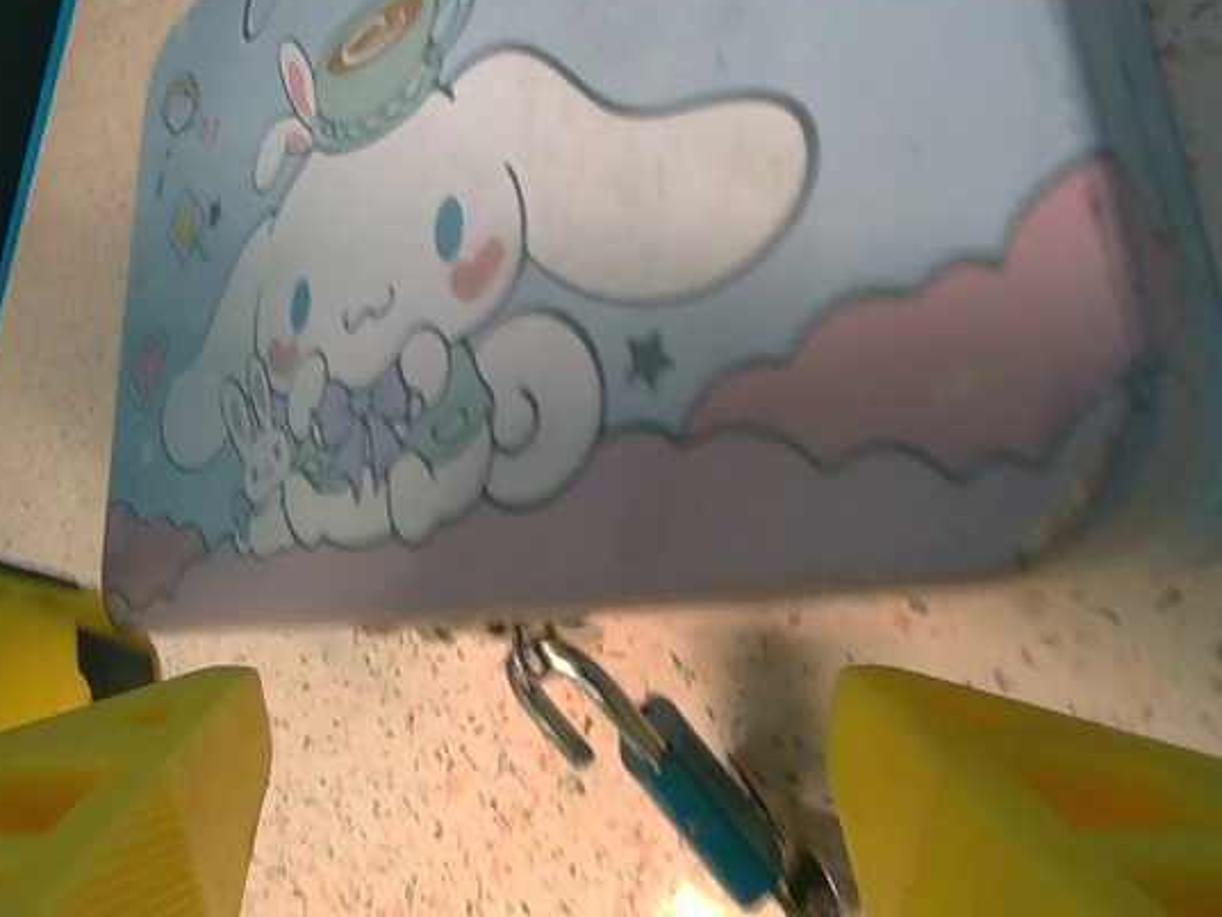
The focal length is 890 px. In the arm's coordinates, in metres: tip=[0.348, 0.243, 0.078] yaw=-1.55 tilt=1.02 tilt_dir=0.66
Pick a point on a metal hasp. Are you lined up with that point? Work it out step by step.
Metal hasp: at (720, 815)
Spot straight below the gripper: (546, 710)
Offset right in the picture ≈ -0.013 m (as if seen from straight overhead; perspective puts the point's pixel right of the landing spot)
Offset up in the picture ≈ -0.018 m
Picture right, in the arm's axes = (cos(yaw), sin(yaw)) = (cos(-1.55), sin(-1.55)) = (0.021, -1.000)
Picture up, in the arm's axes = (-sin(yaw), cos(yaw)) = (1.000, 0.021)
Move = offset right · picture right + offset up · picture up = -0.013 · (0.021, -1.000) + (-0.018) · (1.000, 0.021) = (-0.018, 0.013) m
Goal = tip + move = (0.348, 0.243) + (-0.018, 0.013) = (0.330, 0.256) m
Distance to move = √((-0.018)² + 0.013²) = 0.022 m
Lined up (within 0.02 m)? 0.022 ≥ 0.02, so no
